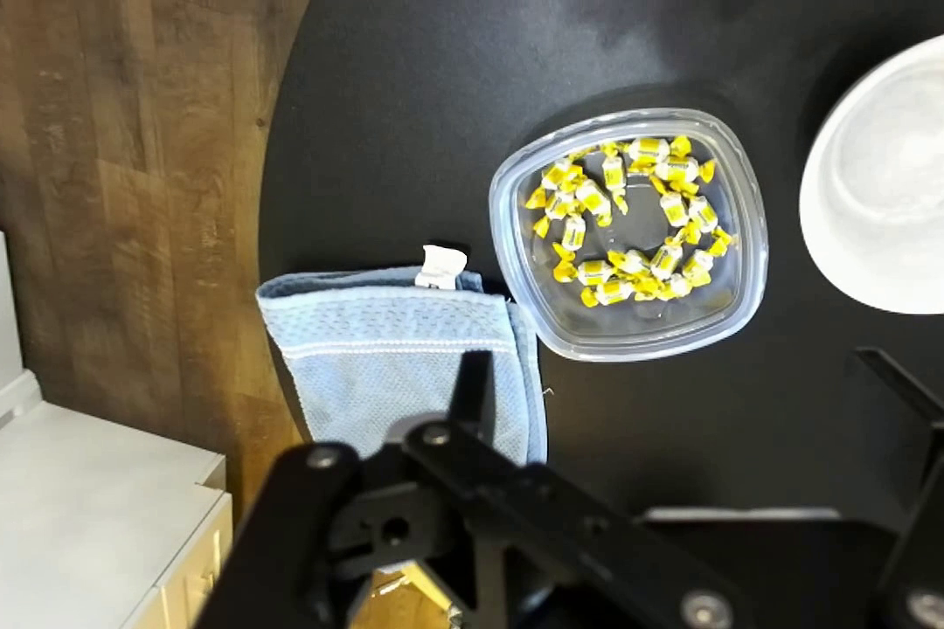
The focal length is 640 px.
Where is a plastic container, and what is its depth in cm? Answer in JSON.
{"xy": [632, 330], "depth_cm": 51.0}
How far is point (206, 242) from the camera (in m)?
1.472
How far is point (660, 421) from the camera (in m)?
0.569
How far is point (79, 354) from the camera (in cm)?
171.9
